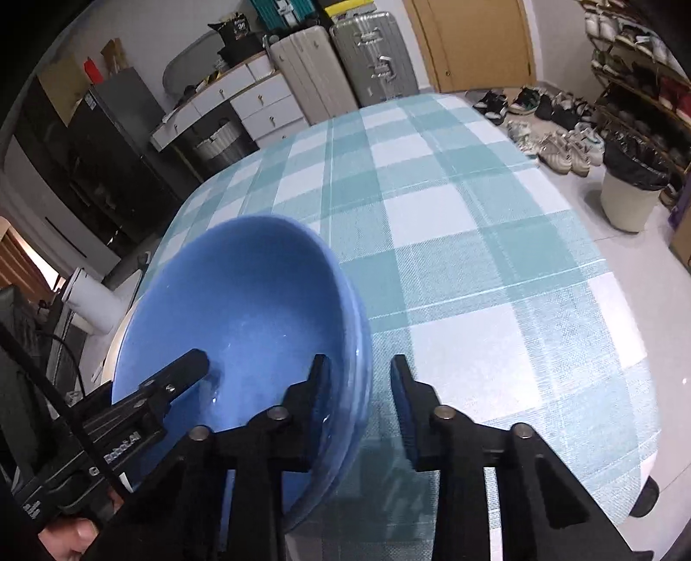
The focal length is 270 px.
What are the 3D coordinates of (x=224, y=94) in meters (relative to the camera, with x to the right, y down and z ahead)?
(-0.758, -1.160, 1.022)

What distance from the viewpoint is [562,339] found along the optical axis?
0.459 ft

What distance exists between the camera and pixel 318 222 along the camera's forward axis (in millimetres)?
287

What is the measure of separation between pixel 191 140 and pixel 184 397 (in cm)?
216.7

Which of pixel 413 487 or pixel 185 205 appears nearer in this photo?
pixel 413 487

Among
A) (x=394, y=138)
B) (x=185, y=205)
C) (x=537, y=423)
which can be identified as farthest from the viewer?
(x=185, y=205)

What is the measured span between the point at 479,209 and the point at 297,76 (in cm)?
142.7

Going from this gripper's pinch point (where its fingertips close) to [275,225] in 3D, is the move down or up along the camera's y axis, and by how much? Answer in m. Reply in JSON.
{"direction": "up", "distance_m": 0.075}

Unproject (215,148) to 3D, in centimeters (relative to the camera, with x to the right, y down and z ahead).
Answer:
(-89.4, -94.6, 129.5)

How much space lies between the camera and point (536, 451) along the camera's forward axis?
5.5 centimetres

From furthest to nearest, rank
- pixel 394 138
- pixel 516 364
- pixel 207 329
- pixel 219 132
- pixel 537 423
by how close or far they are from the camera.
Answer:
pixel 219 132 > pixel 394 138 > pixel 207 329 > pixel 516 364 > pixel 537 423

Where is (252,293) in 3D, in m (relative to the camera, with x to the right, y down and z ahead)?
(-0.071, -0.003, 0.170)

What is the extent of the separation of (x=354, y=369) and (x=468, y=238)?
0.18 m

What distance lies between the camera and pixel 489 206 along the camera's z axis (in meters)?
0.22

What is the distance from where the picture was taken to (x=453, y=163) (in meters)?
0.27

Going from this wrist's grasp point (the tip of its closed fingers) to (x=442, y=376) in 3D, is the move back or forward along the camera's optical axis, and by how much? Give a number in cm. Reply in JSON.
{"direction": "forward", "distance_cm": 3.2}

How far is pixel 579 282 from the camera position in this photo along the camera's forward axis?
0.15 m

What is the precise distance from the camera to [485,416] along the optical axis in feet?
0.45

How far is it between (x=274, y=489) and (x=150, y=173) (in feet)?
6.97

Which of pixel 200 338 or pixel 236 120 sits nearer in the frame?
pixel 200 338

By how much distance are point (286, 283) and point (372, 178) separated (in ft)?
0.69

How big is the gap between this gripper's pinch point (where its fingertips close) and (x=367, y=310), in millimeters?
83

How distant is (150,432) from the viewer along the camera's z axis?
0.09 metres

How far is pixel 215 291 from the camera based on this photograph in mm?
166

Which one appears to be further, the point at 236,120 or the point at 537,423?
the point at 236,120

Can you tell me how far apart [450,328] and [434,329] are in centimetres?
1.1

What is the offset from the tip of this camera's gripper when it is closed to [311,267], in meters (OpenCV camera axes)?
(-0.024, -0.052, 0.003)
